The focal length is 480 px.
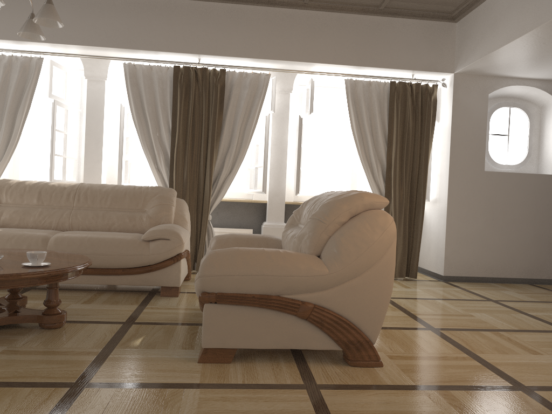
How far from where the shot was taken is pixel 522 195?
5380 millimetres

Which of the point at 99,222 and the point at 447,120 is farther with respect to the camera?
the point at 447,120

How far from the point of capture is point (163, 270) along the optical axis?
3.86 meters

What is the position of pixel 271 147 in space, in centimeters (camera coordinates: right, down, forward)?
(-5, -70, 563)

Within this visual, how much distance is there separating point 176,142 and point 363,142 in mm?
2060

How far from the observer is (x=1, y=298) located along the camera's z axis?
10.4ft

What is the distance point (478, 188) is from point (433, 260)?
0.96m

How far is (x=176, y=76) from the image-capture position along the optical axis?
5.09 m

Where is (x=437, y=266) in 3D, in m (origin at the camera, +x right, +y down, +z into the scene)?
(1.85, 0.68, 5.47)

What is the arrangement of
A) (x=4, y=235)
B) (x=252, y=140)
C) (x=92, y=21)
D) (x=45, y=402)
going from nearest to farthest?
(x=45, y=402) → (x=4, y=235) → (x=92, y=21) → (x=252, y=140)

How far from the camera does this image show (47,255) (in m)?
3.10

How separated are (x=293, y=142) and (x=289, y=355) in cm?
383

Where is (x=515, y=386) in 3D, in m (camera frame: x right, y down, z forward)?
(1.13, 0.84, 2.25)

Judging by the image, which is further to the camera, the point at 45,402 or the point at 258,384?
the point at 258,384

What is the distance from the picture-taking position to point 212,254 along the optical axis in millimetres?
2406

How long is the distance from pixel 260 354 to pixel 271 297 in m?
0.38

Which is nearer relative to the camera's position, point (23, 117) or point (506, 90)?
point (23, 117)

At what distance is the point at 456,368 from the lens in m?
2.45

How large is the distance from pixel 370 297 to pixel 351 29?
11.9 feet

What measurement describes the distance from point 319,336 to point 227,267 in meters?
0.58

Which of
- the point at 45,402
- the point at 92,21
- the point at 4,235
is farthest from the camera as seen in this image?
the point at 92,21

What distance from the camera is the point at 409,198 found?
5425mm

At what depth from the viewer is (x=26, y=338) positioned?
2631 millimetres
